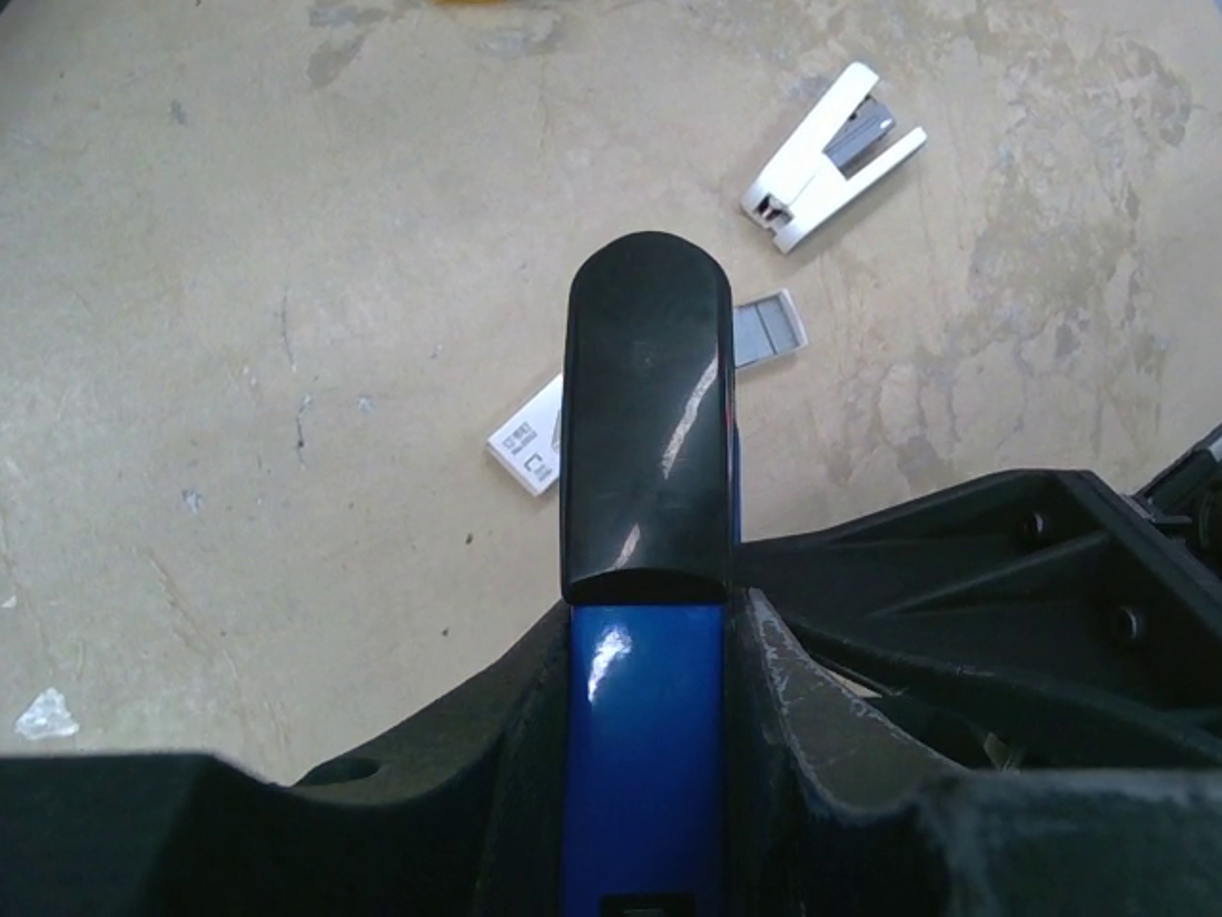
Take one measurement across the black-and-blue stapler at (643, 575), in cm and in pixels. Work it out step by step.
True size ≈ 2.4 cm
Edges: (562, 575), (730, 575)
Size in pixels = 730 − 562 = 168 px
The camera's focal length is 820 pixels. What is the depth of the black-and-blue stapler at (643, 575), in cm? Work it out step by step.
Distance = focal length × true size / size in pixels = 820 × 2.4 / 168 = 11.7 cm
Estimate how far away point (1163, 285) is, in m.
0.501
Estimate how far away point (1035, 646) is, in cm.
14.7
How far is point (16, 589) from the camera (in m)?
0.282
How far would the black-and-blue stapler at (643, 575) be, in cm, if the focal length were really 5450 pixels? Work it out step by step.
Distance = focal length × true size / size in pixels = 5450 × 2.4 / 168 = 77.9 cm
